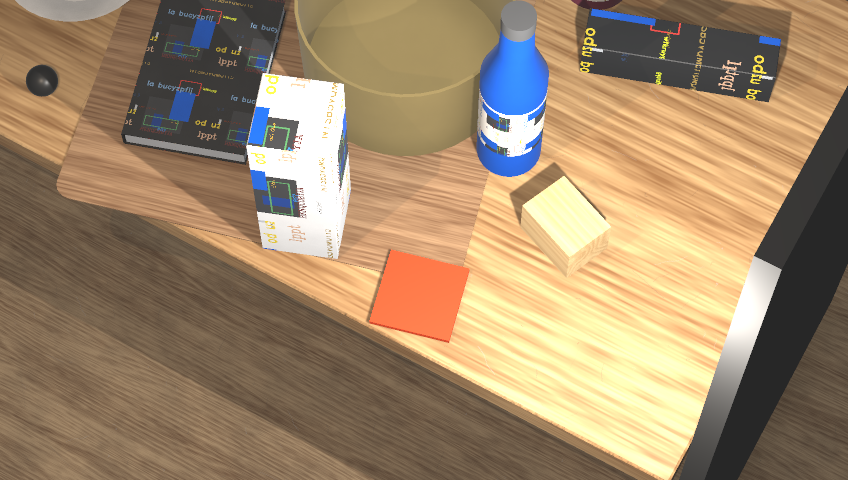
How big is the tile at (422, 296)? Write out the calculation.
Actual size: about 7.4 cm
Endpoints: (380, 286), (459, 305)
Size in the image = sqrt((459 - 380)^2 + (305 - 286)^2) = 81 px
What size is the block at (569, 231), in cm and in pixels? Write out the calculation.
Actual size: about 7.6 cm
Endpoints: (536, 195), (593, 257)
Size in the image = sqrt((593 - 536)^2 + (257 - 195)^2) = 84 px
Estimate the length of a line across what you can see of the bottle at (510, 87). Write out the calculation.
Actual size: about 5.8 cm
Endpoints: (479, 86), (546, 90)
Size in the image = sqrt((546 - 479)^2 + (90 - 86)^2) = 67 px
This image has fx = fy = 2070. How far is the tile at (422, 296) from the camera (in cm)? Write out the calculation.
Distance from the camera = focal length * actual size / size in the image = 2070 * 7.4 / 81 = 189.1 cm
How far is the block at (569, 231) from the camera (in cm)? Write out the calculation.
Distance from the camera = focal length * actual size / size in the image = 2070 * 7.6 / 84 = 187.3 cm
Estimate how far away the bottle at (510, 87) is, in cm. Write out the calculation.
Distance from the camera = focal length * actual size / size in the image = 2070 * 5.8 / 67 = 179.2 cm
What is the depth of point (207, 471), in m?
2.445
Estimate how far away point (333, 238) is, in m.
1.839
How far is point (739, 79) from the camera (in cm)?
192.3
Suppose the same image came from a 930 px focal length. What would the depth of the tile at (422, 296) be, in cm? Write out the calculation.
Distance from the camera = focal length * actual size / size in the image = 930 * 7.4 / 81 = 85.0 cm
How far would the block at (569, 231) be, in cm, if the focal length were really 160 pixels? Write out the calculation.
Distance from the camera = focal length * actual size / size in the image = 160 * 7.6 / 84 = 14.5 cm
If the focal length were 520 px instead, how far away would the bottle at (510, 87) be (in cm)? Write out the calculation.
Distance from the camera = focal length * actual size / size in the image = 520 * 5.8 / 67 = 45.0 cm
